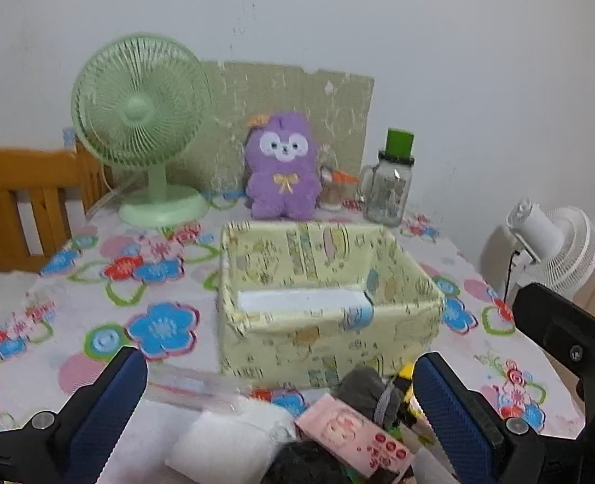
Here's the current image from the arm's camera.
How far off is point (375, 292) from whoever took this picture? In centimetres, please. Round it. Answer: 40 cm
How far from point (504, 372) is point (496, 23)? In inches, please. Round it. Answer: 31 in
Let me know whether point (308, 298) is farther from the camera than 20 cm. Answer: yep
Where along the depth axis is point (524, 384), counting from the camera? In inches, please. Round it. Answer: 12 in
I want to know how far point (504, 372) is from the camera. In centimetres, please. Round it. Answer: 33 cm
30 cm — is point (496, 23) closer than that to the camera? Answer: nope
